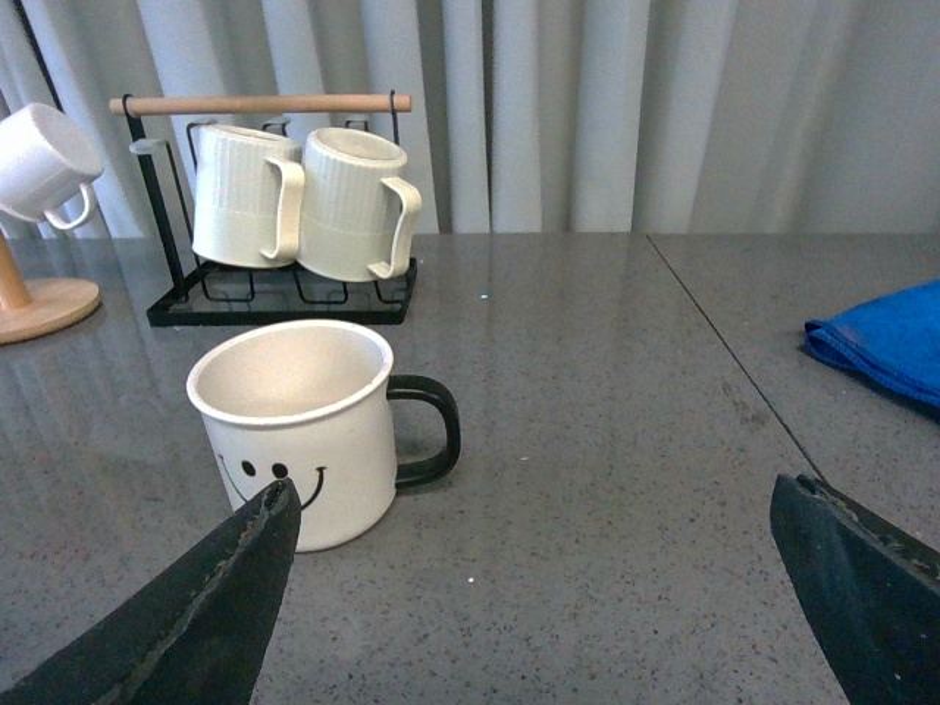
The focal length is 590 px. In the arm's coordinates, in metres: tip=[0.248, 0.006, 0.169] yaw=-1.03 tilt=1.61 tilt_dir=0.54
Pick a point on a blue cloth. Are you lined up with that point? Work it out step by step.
Blue cloth: at (881, 345)
Going straight down, the gripper lands: below the image
Error right in the image ≈ 0.289 m
Error up in the image ≈ 0.307 m
Image right, in the arm's axes = (cos(yaw), sin(yaw)) = (cos(-1.03), sin(-1.03)) = (0.515, -0.857)
Image up, in the arm's axes = (-sin(yaw), cos(yaw)) = (0.857, 0.515)
Move = error right × image right + error up × image up = 0.289 × (0.515, -0.857) + 0.307 × (0.857, 0.515) = (0.412, -0.090) m
Goal = tip + move = (0.248, 0.006) + (0.412, -0.090) = (0.660, -0.084) m
Length of the move = √(0.412² + (-0.090)²) = 0.422 m
Lined up (within 0.02 m)? 0.422 ≥ 0.02, so no
